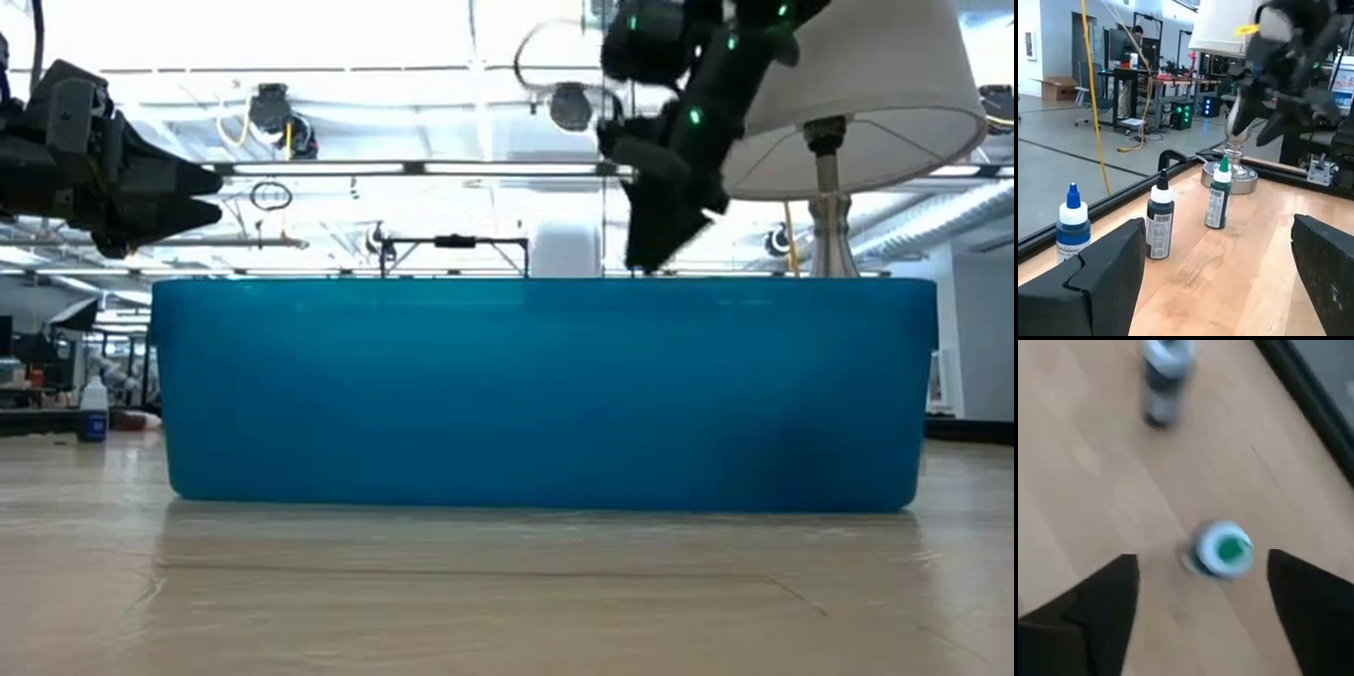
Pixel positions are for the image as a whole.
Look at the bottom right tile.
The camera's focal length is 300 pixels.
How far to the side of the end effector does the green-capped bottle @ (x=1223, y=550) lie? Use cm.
Right 1.5 centimeters
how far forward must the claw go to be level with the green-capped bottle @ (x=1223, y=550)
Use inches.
2.0 inches
